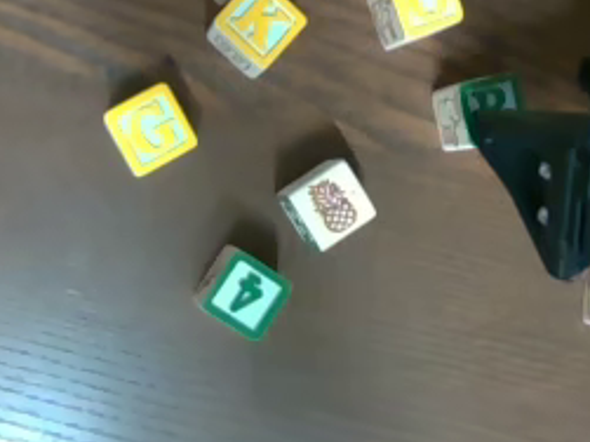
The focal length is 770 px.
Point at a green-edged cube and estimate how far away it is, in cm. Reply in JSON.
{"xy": [240, 292], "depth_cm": 32.7}
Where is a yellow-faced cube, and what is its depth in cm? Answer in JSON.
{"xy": [146, 121], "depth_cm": 31.7}
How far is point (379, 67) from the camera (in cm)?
36.6
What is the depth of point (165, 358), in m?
0.35
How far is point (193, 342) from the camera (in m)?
0.35
